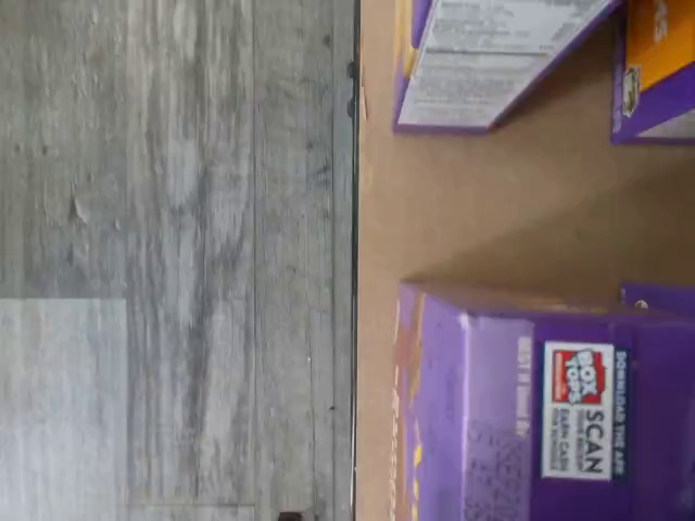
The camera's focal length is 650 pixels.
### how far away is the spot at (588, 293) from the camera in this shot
32.2 cm

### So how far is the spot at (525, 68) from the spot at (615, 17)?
13.6 cm

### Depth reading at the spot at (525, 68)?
21.0 cm

